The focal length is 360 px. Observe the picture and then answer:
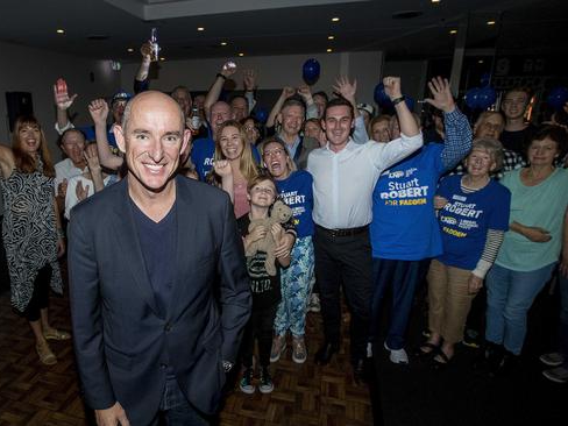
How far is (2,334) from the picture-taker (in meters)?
3.11

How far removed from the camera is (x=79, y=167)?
324cm

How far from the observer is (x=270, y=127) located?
475cm

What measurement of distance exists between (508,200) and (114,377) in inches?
95.8

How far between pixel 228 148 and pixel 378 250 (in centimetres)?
126

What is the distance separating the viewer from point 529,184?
8.31 ft

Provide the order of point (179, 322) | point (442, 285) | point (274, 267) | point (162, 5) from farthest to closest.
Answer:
point (162, 5) > point (442, 285) > point (274, 267) > point (179, 322)

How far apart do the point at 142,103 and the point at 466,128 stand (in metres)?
1.90

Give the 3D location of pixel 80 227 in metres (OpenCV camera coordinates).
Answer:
(-0.69, 0.05, 1.19)

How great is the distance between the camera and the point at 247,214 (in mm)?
2296

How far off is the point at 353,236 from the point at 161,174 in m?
1.60

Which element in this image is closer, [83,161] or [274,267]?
[274,267]

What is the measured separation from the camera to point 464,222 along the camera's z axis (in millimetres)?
2517

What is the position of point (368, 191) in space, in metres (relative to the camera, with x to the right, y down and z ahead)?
(0.56, -0.15, 2.50)

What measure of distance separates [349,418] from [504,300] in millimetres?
1341

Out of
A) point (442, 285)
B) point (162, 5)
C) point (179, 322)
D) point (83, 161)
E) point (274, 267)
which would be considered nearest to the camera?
point (179, 322)

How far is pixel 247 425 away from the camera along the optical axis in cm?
234

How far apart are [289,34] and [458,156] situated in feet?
18.1

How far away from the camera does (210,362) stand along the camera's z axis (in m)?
1.47

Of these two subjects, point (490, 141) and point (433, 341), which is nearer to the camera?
point (490, 141)

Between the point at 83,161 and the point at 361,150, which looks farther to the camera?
the point at 83,161

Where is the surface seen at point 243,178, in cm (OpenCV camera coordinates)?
(-28, -24, 248)

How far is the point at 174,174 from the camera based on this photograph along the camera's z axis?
1.32 meters
